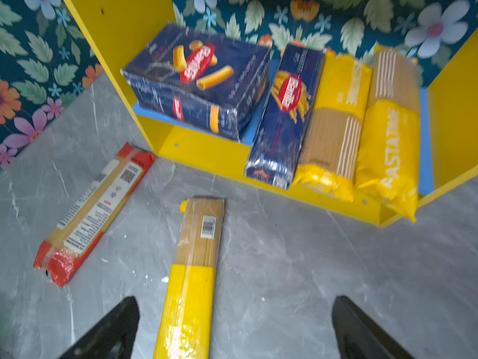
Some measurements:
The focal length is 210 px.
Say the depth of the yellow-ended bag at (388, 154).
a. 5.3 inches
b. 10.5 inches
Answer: b
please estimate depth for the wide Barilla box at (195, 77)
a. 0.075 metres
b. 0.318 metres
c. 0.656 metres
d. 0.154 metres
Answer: b
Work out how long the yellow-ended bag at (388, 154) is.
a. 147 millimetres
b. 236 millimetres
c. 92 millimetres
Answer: a
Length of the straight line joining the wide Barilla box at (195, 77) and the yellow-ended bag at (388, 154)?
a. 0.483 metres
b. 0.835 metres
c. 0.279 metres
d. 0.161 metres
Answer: c
